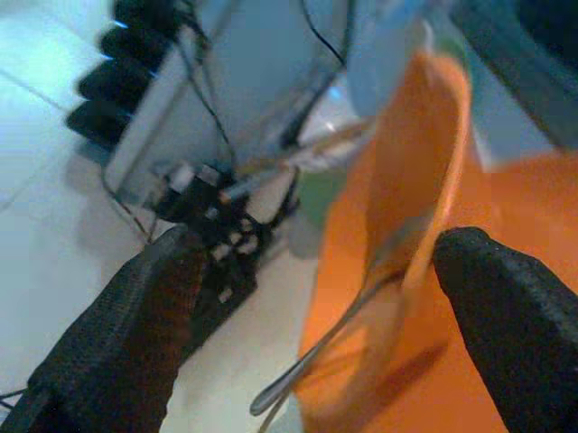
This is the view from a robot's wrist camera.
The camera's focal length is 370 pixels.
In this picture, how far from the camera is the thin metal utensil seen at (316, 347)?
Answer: Depth: 0.189 meters.
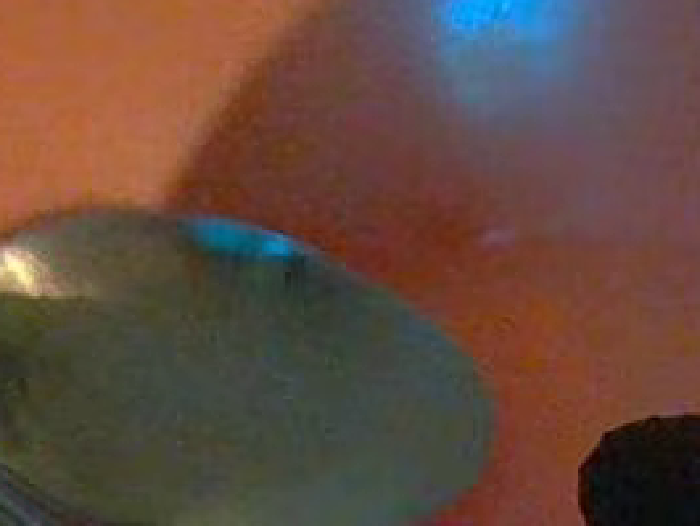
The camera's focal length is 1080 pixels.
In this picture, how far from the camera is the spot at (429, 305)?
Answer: Depth: 0.151 meters.
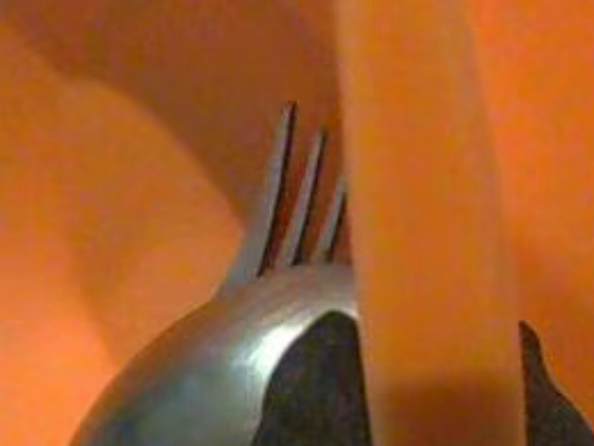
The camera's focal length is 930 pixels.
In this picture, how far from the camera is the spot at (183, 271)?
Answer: Depth: 0.176 meters.
